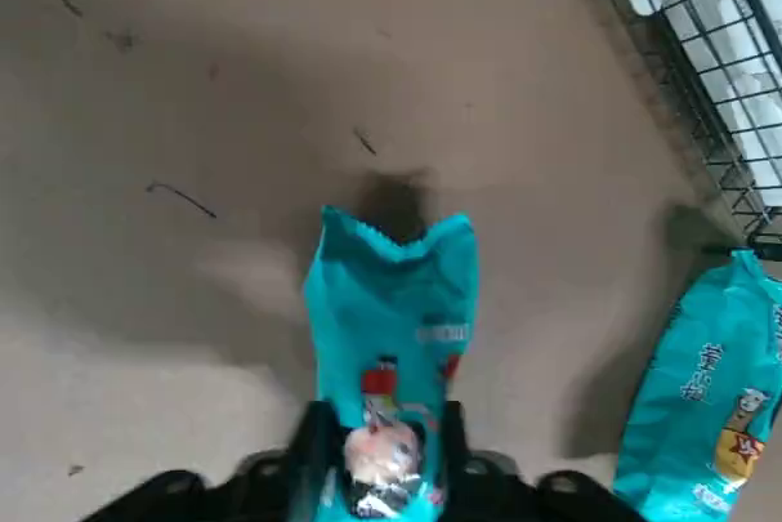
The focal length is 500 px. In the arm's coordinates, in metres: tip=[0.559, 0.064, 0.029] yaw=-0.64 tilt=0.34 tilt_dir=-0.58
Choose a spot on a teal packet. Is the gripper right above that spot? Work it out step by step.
Teal packet: at (719, 378)
Spot straight below the gripper: (386, 423)
Error right in the image ≈ 0.133 m
Error up in the image ≈ -0.002 m
Image right, in the arm's axes = (cos(yaw), sin(yaw)) = (cos(-0.64), sin(-0.64)) = (0.802, -0.597)
Image up, in the arm's axes = (-sin(yaw), cos(yaw)) = (0.597, 0.802)
Move = error right × image right + error up × image up = 0.133 × (0.802, -0.597) + (-0.002) × (0.597, 0.802) = (0.105, -0.081) m
New position = tip + move = (0.559, 0.064) + (0.105, -0.081) = (0.664, -0.017) m
Distance to move = √(0.105² + (-0.081)²) = 0.133 m
Lined up (within 0.02 m)? 0.133 ≥ 0.02, so no
